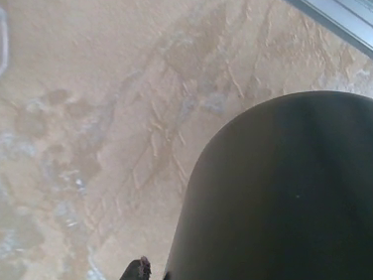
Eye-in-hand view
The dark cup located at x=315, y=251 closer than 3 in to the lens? yes
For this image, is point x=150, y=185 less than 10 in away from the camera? yes
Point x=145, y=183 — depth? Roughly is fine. The distance from the camera to point x=145, y=183 is 8 in.
